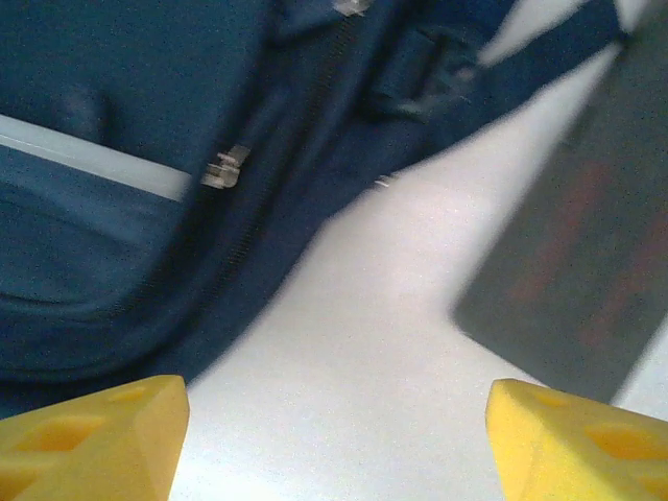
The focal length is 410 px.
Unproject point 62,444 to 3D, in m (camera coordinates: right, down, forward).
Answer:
(-0.048, 0.035, 0.073)

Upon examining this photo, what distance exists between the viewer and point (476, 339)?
7.11 inches

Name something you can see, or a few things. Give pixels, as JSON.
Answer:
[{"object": "pencil case", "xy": [585, 266]}]

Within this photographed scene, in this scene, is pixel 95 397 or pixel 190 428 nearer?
pixel 95 397

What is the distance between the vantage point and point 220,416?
19.5 centimetres

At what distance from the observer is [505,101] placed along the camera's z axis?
18.3cm

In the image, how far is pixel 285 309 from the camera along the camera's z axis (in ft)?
0.633

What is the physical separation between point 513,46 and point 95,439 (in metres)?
0.211

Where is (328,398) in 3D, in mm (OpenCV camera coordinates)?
(-1, 70, 191)

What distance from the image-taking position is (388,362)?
0.189 metres

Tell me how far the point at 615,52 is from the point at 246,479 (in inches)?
10.25

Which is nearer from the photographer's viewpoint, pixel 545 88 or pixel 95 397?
pixel 95 397

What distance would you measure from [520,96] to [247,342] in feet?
0.554

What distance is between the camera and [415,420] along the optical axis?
0.188 metres

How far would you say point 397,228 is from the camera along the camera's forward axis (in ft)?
0.622

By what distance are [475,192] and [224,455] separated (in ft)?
0.562

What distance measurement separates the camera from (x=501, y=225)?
7.30 inches
